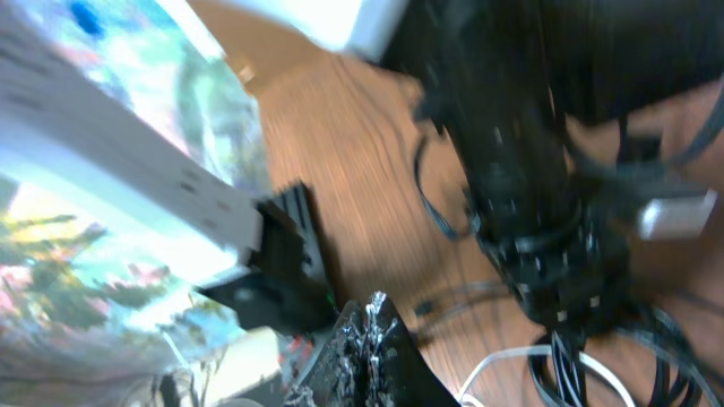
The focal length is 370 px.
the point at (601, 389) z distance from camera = 11 in
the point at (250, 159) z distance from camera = 37 in
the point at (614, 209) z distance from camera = 9 in
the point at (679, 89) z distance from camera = 7 in
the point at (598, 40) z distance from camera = 6 in
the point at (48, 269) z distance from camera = 40 in
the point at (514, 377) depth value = 12 in
